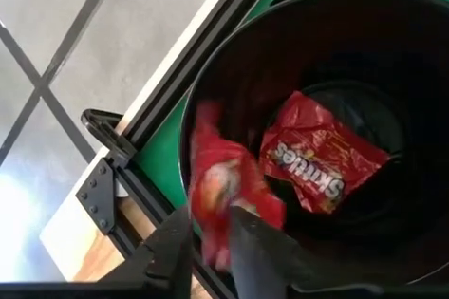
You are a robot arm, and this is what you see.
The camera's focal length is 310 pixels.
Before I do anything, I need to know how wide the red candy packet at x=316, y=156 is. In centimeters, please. Approximately 7.7 centimeters.
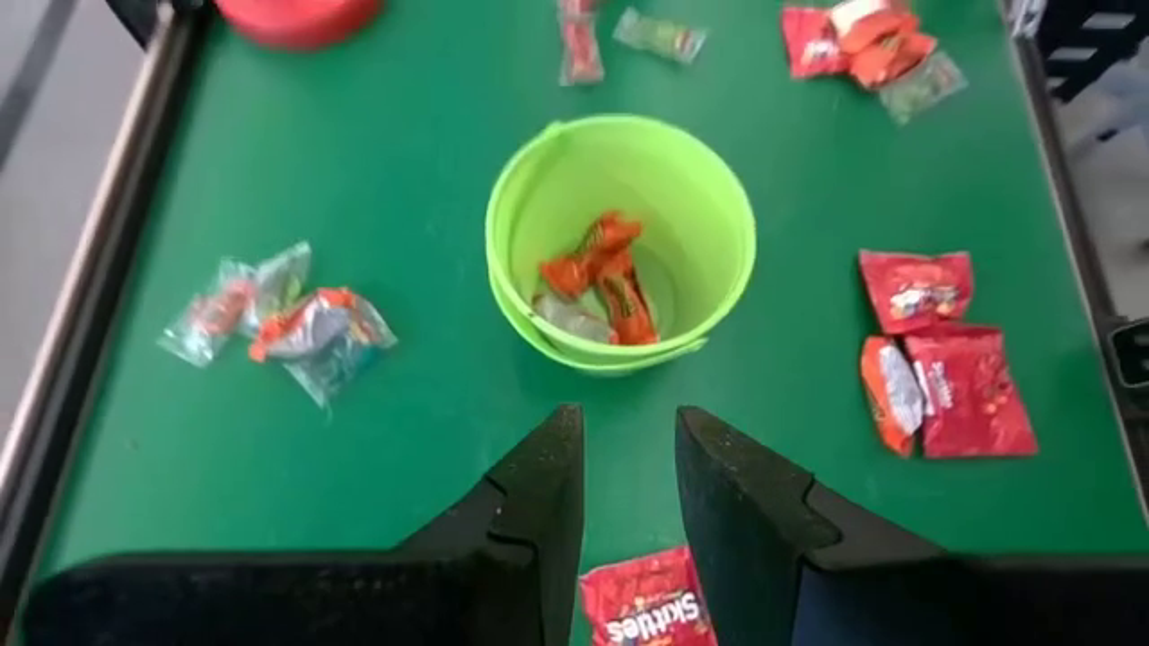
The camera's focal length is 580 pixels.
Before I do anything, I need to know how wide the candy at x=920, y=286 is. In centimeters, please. Approximately 7.4 centimeters.
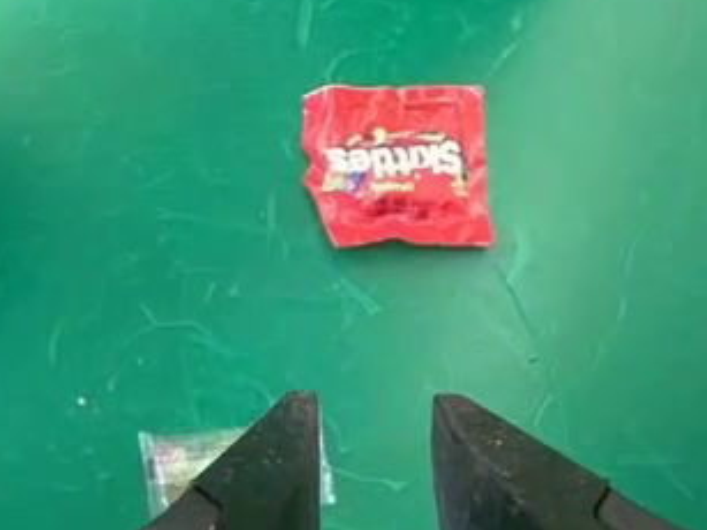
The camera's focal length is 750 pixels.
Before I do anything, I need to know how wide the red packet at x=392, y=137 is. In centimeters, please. Approximately 7.5 centimeters.
